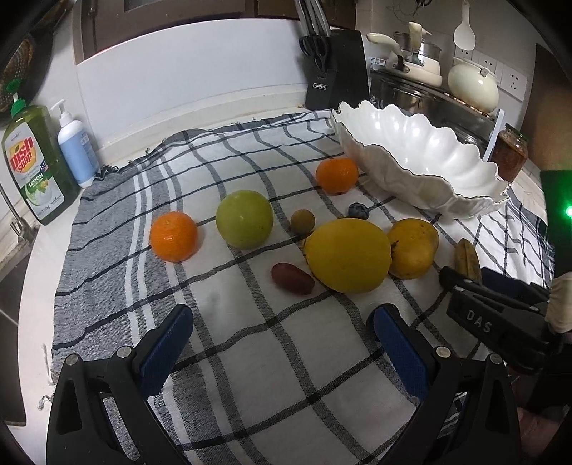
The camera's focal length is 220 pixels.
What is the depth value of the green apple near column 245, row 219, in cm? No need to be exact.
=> Approx. 16 centimetres.
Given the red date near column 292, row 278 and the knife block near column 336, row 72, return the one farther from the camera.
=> The knife block.
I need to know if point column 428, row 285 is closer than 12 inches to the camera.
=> Yep.
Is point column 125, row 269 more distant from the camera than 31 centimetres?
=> Nope.
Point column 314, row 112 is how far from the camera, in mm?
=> Approx. 402 millimetres.
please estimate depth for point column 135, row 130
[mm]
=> Approx. 334 millimetres.
